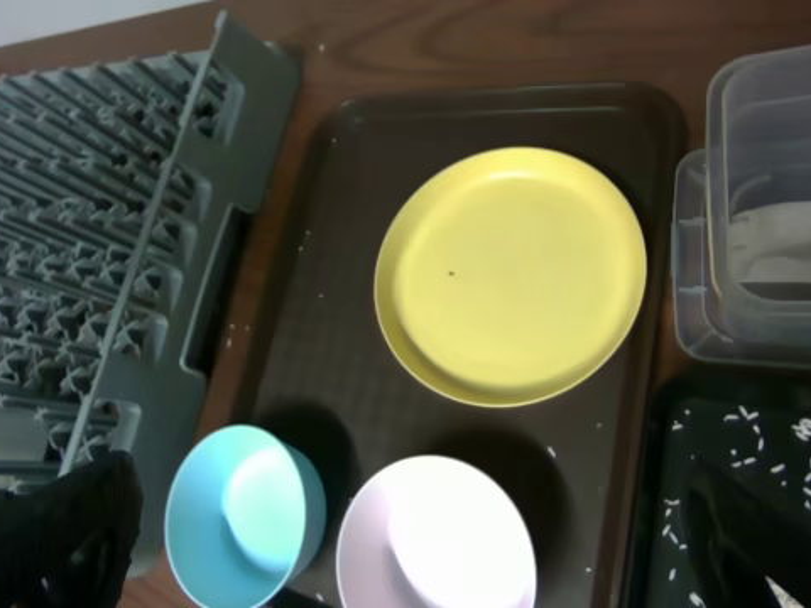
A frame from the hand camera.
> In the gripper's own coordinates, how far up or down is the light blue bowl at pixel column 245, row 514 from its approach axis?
The gripper's vertical error to the light blue bowl at pixel column 245, row 514, expressed in its own frame, is 24.8 cm down.
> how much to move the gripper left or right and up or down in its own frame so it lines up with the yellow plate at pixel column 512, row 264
The in-plane displacement from the gripper axis to the yellow plate at pixel column 512, row 264 amounts to 7.4 cm to the right and 6.5 cm down.
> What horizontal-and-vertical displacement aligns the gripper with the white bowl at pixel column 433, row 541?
Shift it 1.8 cm to the right and 21.4 cm down.
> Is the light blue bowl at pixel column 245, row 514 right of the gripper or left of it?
Pretty sure it's left.
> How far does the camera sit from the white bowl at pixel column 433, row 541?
Its depth is about 35.1 cm.
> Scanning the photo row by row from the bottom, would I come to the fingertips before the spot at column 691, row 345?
Yes.
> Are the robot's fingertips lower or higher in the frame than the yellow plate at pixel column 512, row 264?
The robot's fingertips are lower in the frame.
